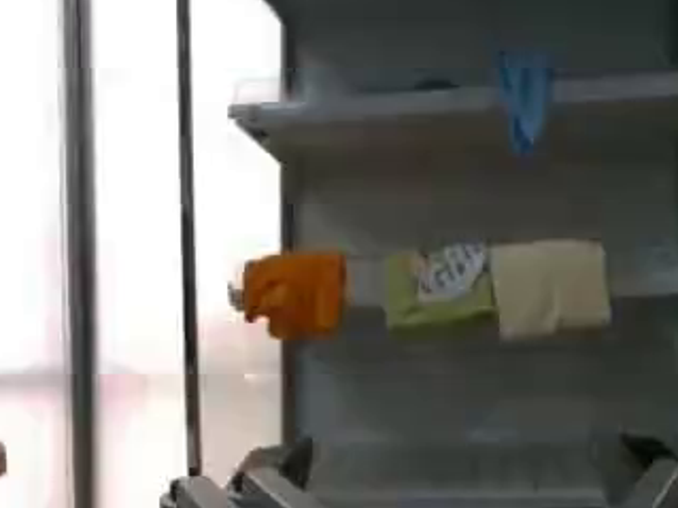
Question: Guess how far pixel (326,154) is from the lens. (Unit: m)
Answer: 1.58 m

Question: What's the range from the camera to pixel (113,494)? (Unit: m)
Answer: 2.00 m

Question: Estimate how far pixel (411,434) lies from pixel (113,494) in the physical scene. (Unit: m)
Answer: 0.94 m

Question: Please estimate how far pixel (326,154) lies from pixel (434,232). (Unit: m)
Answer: 0.30 m

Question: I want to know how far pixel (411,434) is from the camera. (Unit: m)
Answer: 1.54 m

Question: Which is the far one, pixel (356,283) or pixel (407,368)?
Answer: Pixel (407,368)

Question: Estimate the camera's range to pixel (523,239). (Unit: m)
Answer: 1.56 m

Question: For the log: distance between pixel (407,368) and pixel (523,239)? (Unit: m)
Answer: 0.39 m

